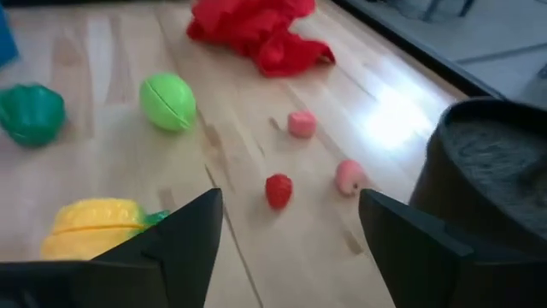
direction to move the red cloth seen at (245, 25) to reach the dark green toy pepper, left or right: left
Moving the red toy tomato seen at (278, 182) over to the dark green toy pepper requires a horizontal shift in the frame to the left.
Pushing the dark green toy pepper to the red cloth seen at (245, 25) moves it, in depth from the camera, farther
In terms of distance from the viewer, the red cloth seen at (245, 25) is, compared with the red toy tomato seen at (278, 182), farther.
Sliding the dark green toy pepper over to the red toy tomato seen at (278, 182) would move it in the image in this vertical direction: down.
